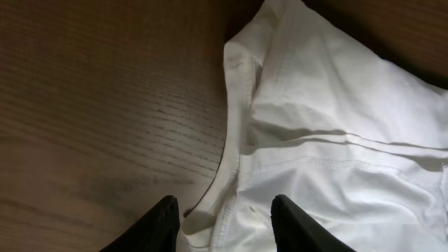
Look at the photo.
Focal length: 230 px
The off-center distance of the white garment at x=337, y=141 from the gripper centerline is eight centimetres to the right.
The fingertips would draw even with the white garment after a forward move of eight centimetres.
